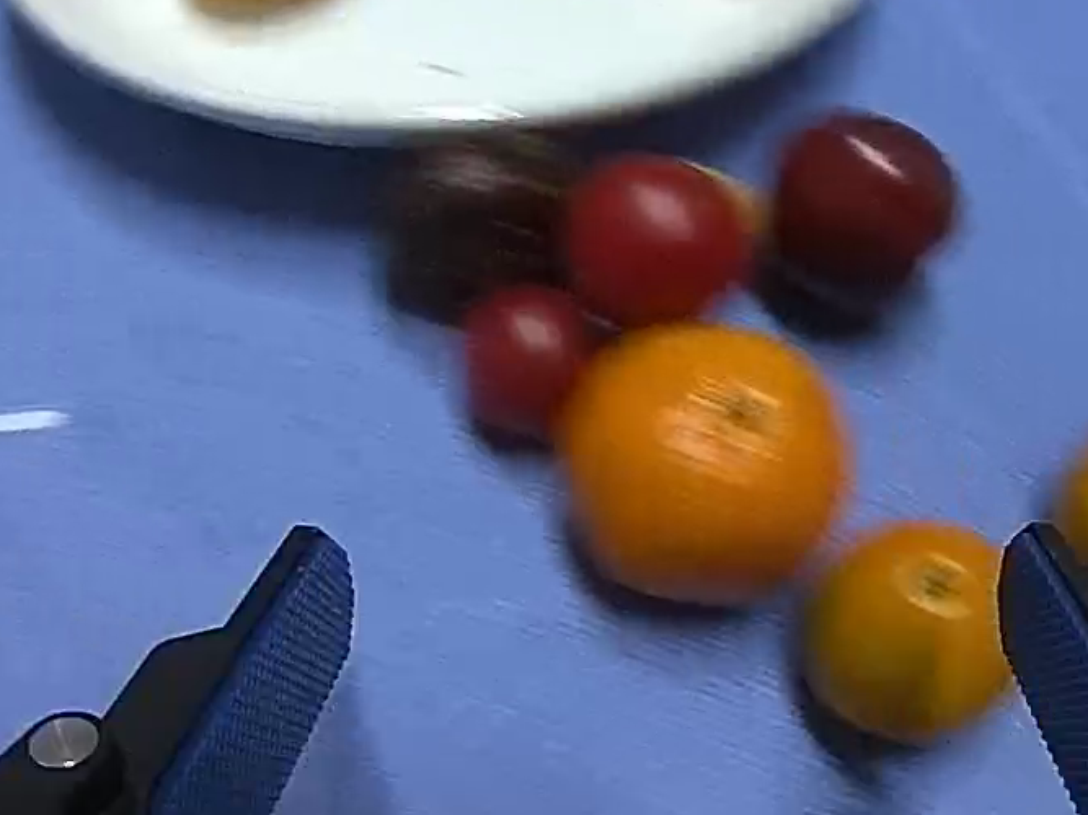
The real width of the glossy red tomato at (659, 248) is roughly 31 mm.
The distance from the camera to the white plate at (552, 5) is 245 mm.
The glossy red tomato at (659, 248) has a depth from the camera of 165 mm.
